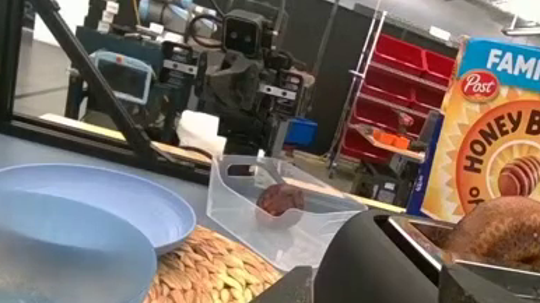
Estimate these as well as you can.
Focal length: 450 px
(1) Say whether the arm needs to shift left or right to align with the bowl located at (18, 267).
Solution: left
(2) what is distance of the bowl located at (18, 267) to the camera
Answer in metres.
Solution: 0.333 m
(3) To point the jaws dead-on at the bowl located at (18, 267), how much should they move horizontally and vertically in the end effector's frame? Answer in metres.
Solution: 0.244 m to the left; 0.105 m down
